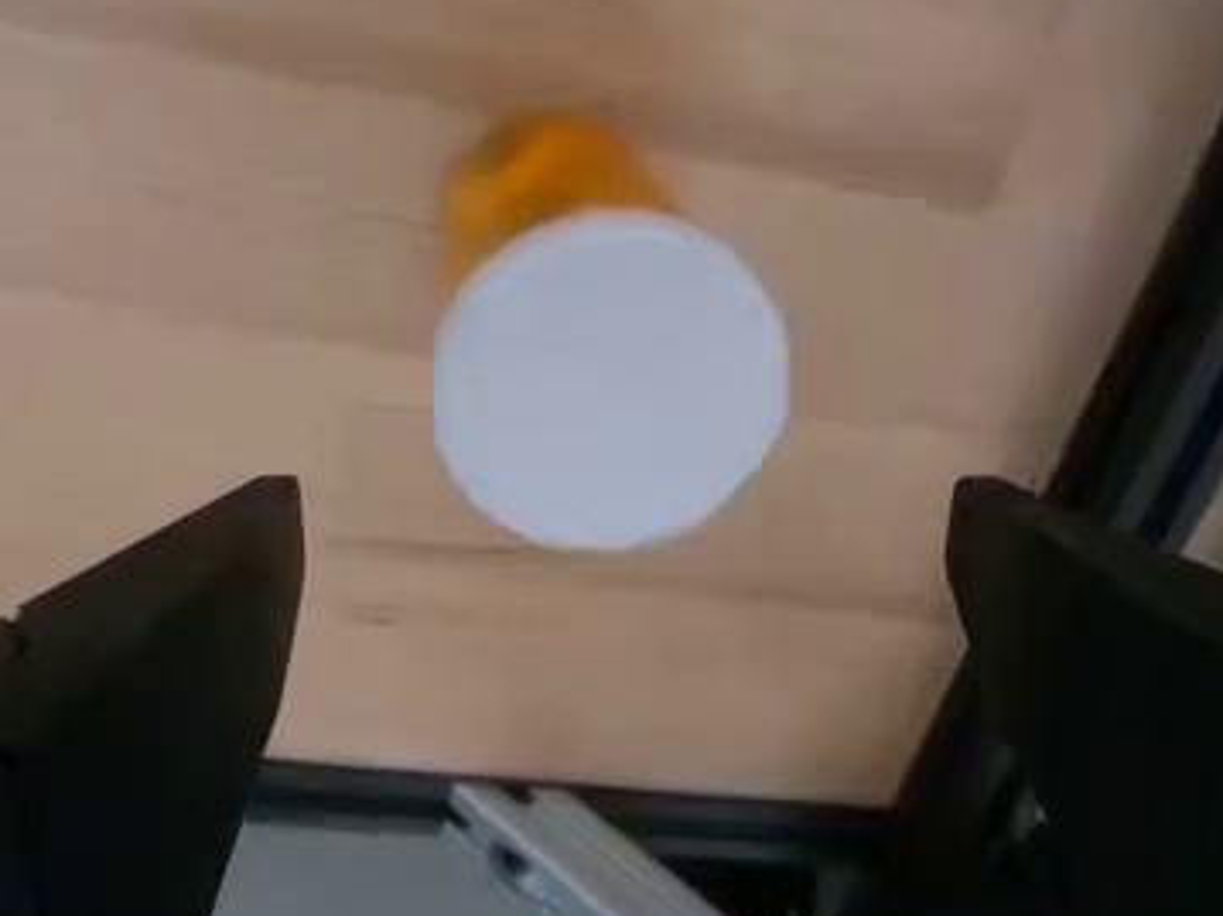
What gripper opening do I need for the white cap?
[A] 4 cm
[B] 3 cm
[A] 4 cm
